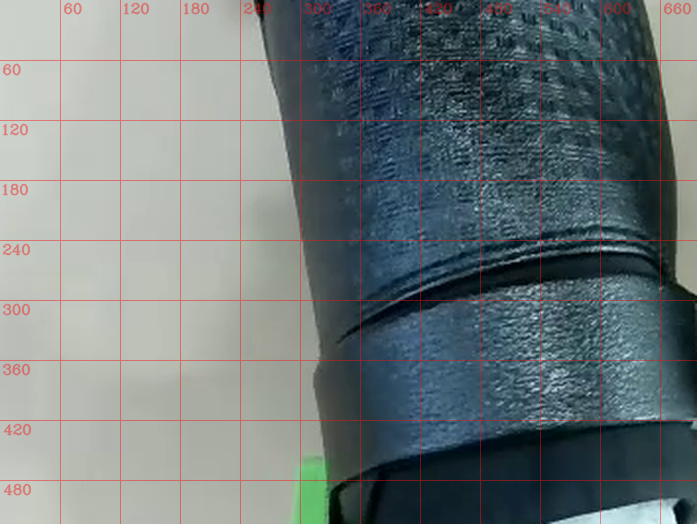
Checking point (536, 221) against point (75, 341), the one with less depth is point (536, 221).
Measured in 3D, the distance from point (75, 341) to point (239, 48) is 90 mm.
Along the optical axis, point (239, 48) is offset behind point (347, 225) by 50 mm.
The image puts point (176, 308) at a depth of 185 mm.
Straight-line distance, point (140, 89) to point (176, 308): 58 mm.
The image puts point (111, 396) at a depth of 193 mm.
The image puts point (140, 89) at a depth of 167 mm.
